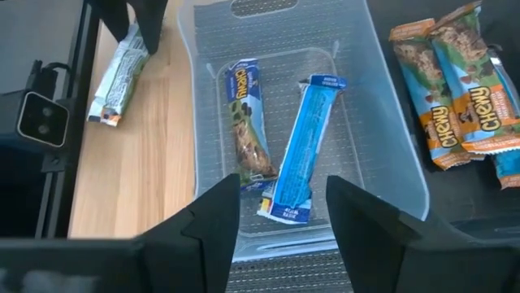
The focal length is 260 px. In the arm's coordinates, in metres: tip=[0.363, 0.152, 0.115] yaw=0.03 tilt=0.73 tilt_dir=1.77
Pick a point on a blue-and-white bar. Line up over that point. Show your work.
Blue-and-white bar: at (304, 150)
Going straight down, the gripper lands at: (293, 215)
Offset right in the image ~ 0.010 m
Offset up in the image ~ 0.048 m
Image right, in the arm's axes = (cos(yaw), sin(yaw)) = (cos(0.03), sin(0.03)) = (1.000, 0.030)
Image up, in the arm's axes = (-sin(yaw), cos(yaw)) = (-0.030, 1.000)
Move = offset right * image right + offset up * image up = 0.010 * (1.000, 0.030) + 0.048 * (-0.030, 1.000) = (0.009, 0.048) m
Goal = tip + move = (0.363, 0.152) + (0.009, 0.048) = (0.372, 0.200) m
Length of the move = sqrt(0.009**2 + 0.048**2) = 0.049 m
Lined up before moving (within 0.02 m)? 0.049 >= 0.02, so no
